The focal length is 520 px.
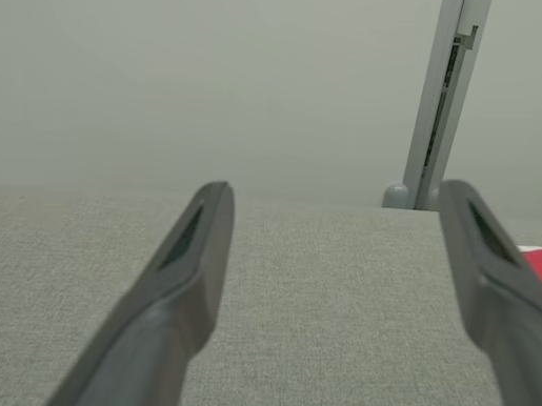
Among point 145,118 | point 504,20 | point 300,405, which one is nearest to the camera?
point 300,405

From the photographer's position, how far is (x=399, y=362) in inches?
11.44

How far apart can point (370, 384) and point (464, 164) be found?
60.9cm

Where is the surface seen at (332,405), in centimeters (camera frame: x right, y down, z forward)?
(3.1, 10.1, 26.5)

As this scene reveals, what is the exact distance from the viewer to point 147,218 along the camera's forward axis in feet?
1.41

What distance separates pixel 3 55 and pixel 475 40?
0.67 meters

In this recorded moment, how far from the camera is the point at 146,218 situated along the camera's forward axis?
43.0cm

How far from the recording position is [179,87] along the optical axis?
0.76 metres

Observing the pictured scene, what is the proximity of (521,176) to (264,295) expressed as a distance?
2.095 feet

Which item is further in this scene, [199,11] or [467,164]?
[467,164]

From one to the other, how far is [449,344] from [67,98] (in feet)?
2.16

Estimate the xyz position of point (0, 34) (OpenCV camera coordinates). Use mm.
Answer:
(-365, -231, 731)

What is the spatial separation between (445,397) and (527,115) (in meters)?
0.63

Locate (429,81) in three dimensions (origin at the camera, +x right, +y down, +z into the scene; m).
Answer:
(0.238, -0.184, 0.742)

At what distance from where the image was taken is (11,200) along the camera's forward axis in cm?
45.1

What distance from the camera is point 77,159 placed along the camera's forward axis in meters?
0.82

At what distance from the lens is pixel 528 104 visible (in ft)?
2.46

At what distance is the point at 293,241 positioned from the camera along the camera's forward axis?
408 millimetres

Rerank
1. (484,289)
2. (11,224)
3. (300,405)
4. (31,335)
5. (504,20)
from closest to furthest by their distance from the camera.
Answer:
(484,289)
(300,405)
(31,335)
(11,224)
(504,20)

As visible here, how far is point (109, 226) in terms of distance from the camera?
1.365 feet

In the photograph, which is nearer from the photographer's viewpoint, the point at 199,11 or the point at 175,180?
the point at 199,11

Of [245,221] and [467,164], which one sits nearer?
[245,221]

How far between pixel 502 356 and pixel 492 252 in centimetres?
1.8
